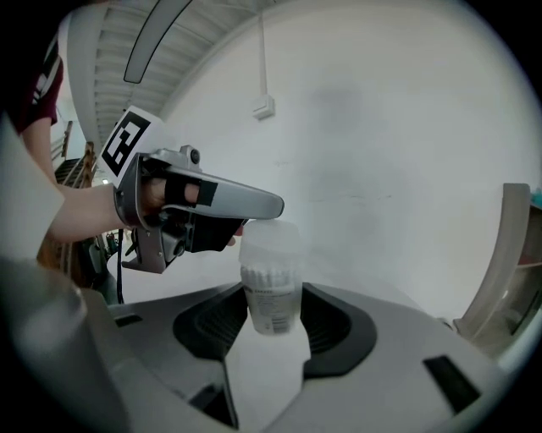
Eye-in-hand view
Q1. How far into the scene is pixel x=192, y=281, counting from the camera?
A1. 789 millimeters

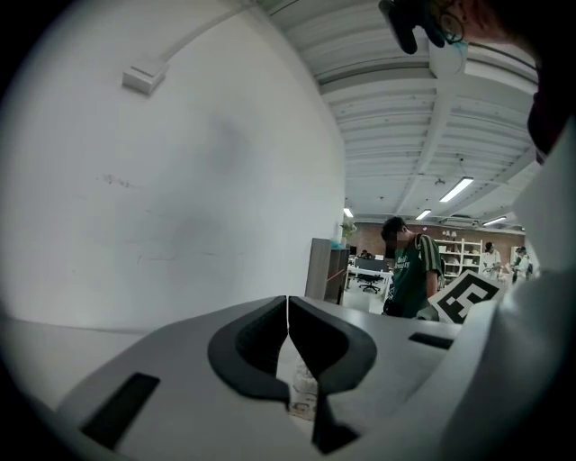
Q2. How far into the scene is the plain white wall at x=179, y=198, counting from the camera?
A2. 269 millimeters

